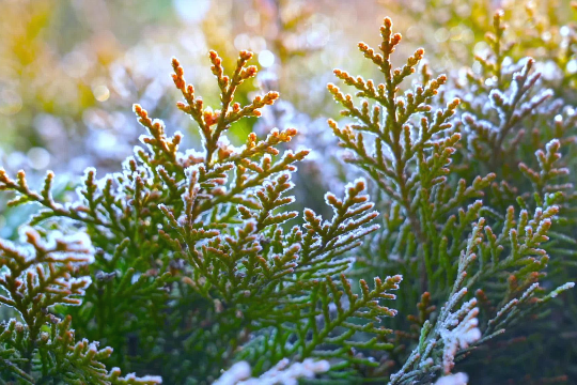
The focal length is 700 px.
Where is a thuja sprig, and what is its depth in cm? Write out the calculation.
Location: (396, 127)
Edge pixels: (386, 18), (422, 239)
Apparent size = √((422 − 386)² + (239 − 18)²) = 224 px
Physical size ≈ 7.0 cm
Distance from the camera = focal length × physical size ÷ apparent size = 700 × 7.0 ÷ 224 = 21.9 cm
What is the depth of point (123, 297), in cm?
22.8
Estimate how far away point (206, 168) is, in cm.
21.4
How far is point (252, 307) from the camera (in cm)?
22.8
